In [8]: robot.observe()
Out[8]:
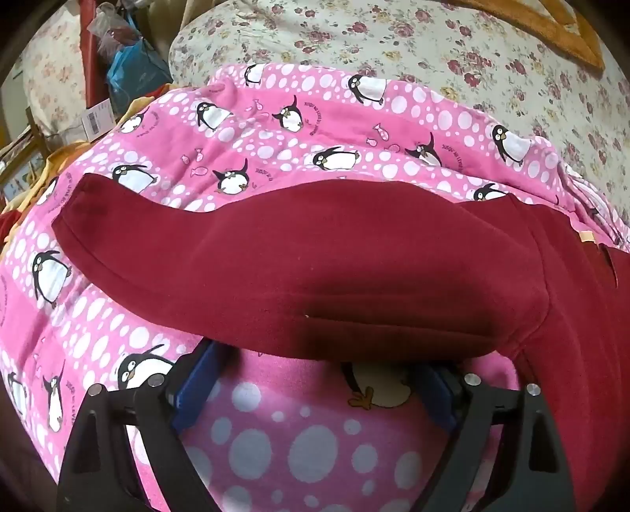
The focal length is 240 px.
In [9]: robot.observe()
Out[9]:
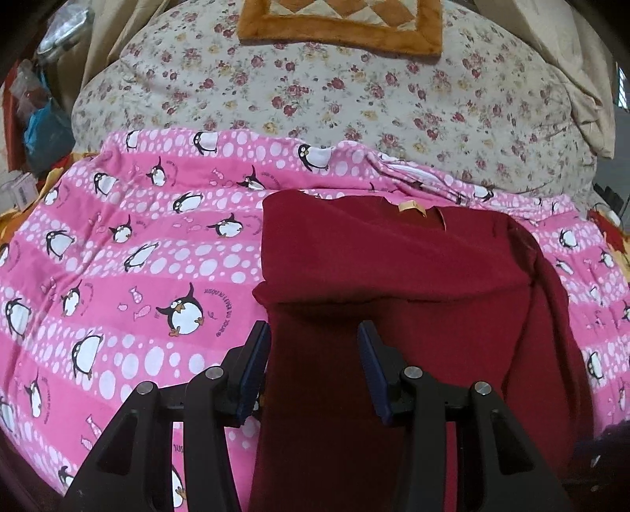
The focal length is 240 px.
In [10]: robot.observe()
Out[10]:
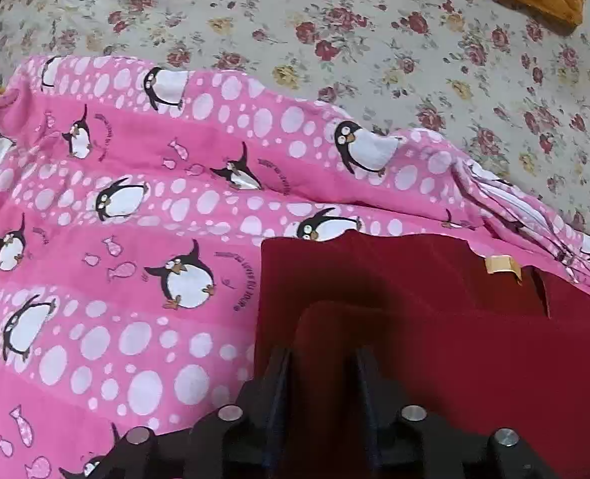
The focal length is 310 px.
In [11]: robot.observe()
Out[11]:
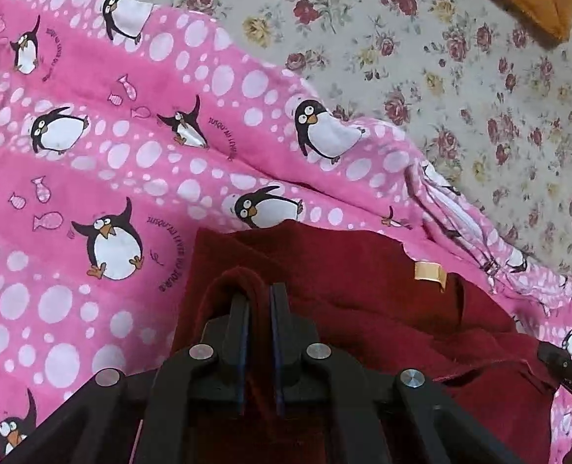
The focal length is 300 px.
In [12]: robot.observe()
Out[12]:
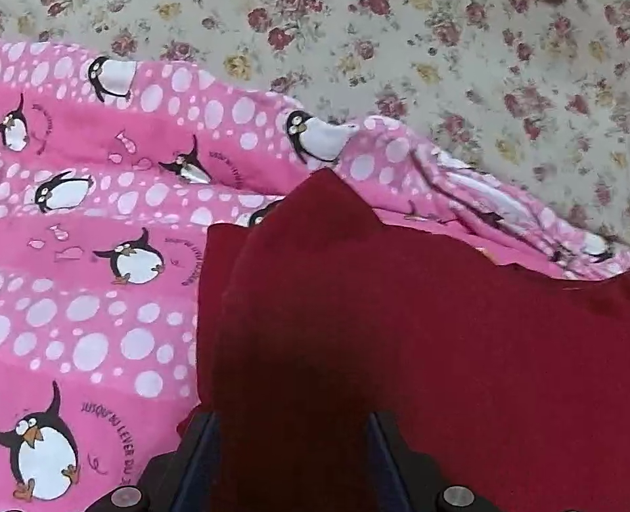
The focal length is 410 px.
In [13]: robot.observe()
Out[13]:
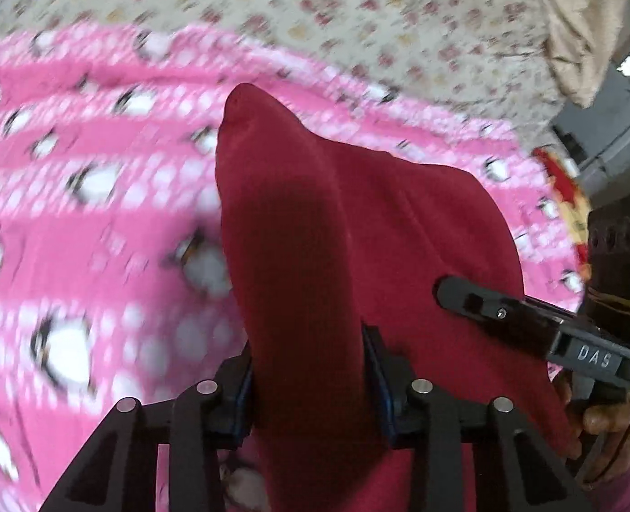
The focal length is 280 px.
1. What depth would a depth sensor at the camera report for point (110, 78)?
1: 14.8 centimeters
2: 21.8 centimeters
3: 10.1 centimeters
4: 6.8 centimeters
2
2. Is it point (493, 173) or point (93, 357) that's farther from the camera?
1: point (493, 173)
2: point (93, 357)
1
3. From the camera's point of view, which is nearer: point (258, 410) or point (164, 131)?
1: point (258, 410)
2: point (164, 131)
1
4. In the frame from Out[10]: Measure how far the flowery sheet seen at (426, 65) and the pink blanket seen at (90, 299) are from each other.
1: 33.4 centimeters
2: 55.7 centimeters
1
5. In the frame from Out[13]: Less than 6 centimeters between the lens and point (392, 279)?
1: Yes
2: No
2
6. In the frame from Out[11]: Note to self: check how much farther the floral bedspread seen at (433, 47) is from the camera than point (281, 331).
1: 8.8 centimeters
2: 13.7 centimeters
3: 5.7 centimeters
2
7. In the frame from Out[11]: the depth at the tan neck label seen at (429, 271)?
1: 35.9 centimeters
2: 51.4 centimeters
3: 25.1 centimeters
3
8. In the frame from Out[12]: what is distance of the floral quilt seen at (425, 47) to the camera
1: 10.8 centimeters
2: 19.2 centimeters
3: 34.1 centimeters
3
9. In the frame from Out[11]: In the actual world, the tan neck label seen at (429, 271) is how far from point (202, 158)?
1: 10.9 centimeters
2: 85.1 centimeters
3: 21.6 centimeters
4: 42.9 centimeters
3
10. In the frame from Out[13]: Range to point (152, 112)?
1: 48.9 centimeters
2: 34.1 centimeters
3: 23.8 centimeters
3
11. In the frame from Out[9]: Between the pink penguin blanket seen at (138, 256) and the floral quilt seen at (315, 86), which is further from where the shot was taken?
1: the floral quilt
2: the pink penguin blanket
1
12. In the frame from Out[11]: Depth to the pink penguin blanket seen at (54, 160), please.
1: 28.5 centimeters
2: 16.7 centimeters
2
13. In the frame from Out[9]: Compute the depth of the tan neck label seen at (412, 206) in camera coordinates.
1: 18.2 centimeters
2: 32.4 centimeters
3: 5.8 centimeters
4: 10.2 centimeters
2
